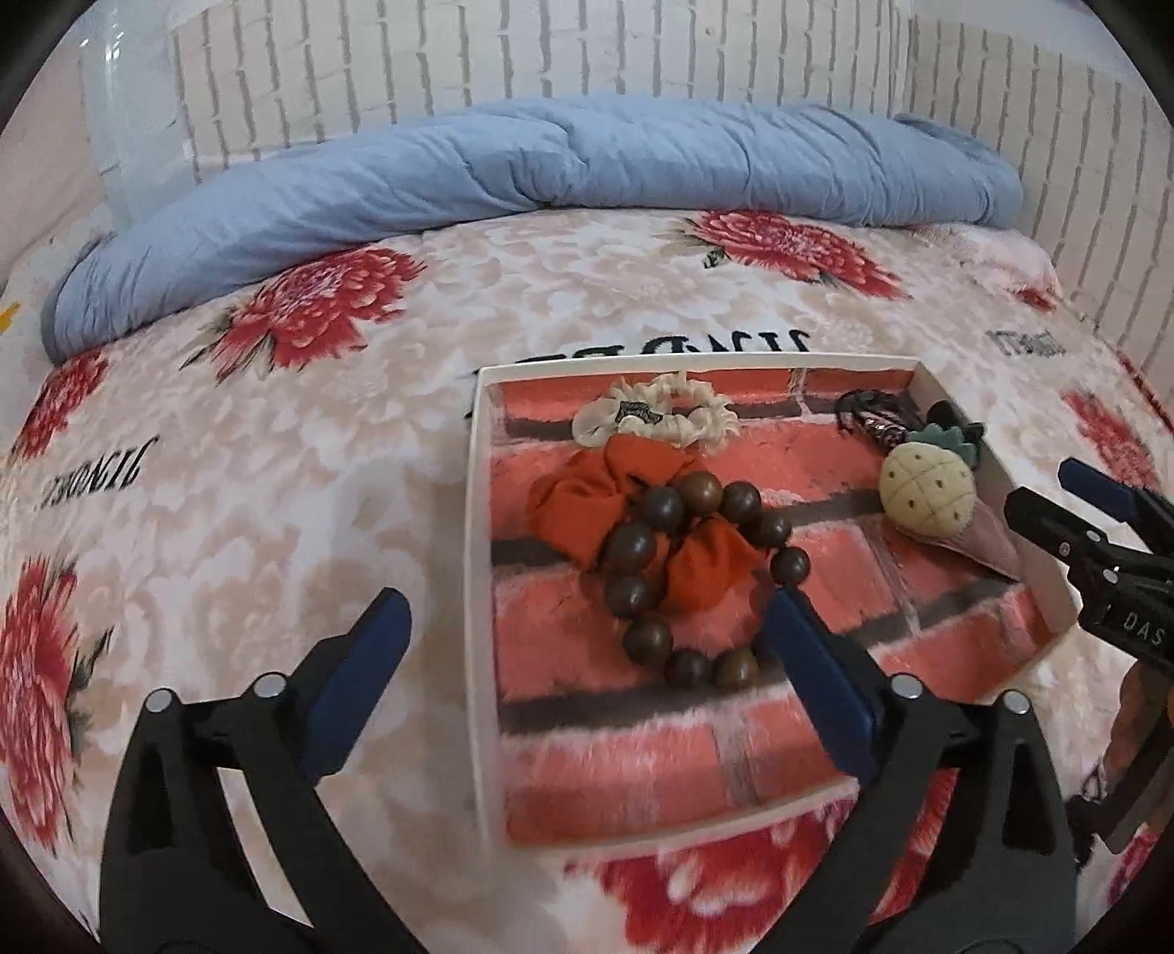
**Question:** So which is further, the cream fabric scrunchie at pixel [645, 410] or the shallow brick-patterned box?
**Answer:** the cream fabric scrunchie

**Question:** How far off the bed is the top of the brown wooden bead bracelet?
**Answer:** 4.2 cm

